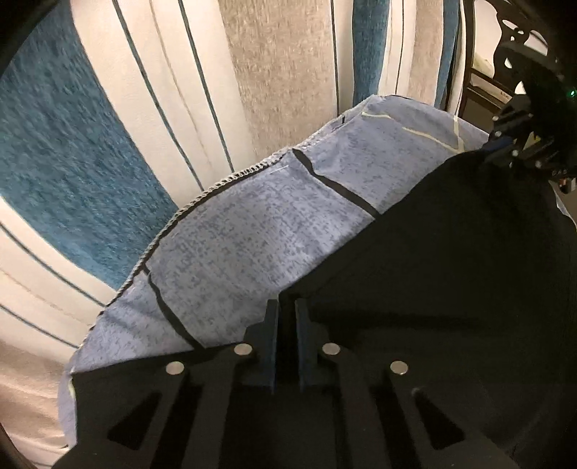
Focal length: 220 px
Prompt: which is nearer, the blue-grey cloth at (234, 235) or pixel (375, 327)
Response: pixel (375, 327)

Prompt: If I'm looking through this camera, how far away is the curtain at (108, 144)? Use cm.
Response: approximately 11.0cm

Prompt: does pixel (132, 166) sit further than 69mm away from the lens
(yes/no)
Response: yes

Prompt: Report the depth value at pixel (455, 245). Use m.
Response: approximately 0.122m

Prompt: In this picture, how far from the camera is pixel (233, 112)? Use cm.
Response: approximately 22.8cm

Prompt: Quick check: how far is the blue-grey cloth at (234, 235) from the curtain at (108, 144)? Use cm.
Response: approximately 12.1cm

